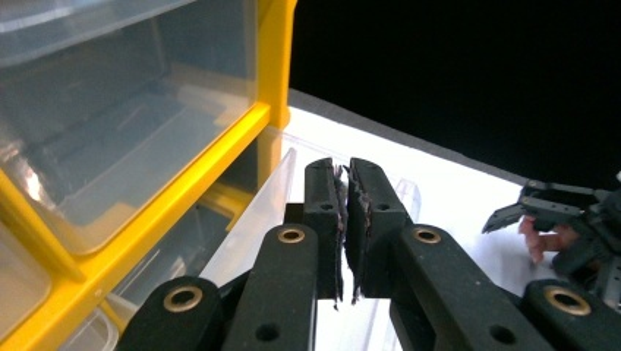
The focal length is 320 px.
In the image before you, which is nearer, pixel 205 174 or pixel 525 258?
pixel 205 174

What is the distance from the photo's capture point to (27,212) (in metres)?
0.078

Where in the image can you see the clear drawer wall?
(252, 212)

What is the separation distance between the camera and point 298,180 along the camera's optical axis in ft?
0.690

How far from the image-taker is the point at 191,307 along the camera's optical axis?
0.056 m

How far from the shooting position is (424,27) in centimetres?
114.8

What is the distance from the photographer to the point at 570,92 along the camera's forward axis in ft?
3.525

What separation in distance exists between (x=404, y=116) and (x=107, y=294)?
1434 millimetres

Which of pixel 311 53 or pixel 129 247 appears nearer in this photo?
pixel 129 247

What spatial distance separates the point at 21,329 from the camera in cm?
8.8

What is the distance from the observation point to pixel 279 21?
0.147 metres

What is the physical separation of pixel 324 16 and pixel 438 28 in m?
0.450

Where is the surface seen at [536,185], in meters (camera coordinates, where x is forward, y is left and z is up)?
(0.314, -0.225, -0.009)

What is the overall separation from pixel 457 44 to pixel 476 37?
0.209 feet

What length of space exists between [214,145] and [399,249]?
10.8 cm

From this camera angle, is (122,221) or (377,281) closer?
(377,281)

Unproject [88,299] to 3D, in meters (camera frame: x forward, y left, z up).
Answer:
(0.101, 0.071, -0.039)

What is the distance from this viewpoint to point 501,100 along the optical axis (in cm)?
118.9
